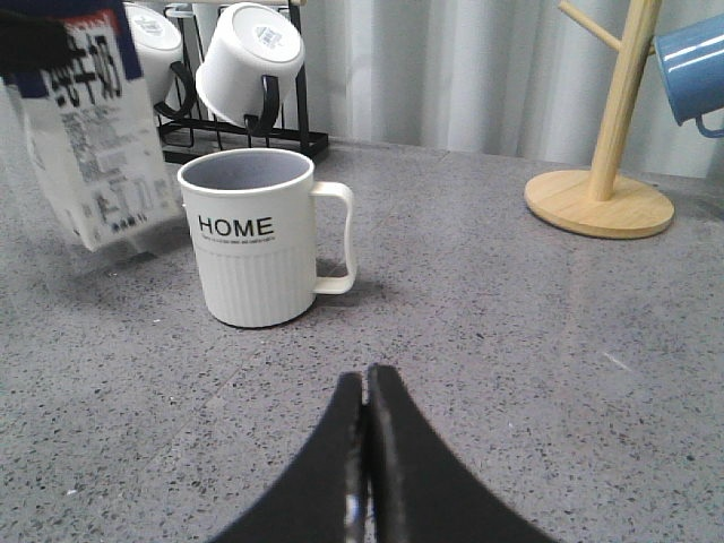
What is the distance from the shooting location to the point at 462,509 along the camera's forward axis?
66 millimetres

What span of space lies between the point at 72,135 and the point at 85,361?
5.53 inches

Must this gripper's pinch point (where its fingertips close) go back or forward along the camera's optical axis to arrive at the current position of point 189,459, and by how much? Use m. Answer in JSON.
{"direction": "forward", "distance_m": 0.152}

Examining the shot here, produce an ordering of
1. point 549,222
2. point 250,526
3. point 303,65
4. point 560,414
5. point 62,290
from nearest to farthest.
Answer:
point 250,526 < point 560,414 < point 62,290 < point 549,222 < point 303,65

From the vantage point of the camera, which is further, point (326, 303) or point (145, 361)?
point (326, 303)

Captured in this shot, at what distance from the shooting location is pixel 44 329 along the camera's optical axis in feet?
1.19

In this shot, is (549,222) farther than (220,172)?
Yes

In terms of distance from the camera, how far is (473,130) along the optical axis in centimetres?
70.4

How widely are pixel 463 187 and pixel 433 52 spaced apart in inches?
8.48

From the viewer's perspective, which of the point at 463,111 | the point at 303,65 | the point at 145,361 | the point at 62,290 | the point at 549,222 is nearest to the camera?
the point at 145,361

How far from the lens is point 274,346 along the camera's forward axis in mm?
345

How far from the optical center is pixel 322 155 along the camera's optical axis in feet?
2.19

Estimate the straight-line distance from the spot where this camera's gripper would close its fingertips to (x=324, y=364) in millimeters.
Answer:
217

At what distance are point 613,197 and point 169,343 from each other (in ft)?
1.33

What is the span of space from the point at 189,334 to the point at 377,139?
456 mm

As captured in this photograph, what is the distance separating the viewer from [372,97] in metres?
0.71

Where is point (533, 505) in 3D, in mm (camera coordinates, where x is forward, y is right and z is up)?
(247, 77, -108)

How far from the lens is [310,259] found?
14.29 inches

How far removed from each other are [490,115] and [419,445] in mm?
668

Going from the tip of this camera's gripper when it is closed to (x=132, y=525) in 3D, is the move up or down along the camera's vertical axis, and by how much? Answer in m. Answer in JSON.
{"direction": "down", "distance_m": 0.081}

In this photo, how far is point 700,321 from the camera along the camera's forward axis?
36.9 cm

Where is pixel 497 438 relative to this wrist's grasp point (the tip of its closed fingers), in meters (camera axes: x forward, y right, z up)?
(0.164, 0.066, -0.058)

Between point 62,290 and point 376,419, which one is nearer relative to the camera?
point 376,419

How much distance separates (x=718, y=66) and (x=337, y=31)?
438 millimetres

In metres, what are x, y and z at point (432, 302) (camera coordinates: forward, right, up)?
(0.388, 0.052, -0.031)

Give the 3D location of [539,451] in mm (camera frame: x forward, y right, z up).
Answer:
(273, 88, -94)

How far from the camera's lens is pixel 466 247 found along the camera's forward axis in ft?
1.51
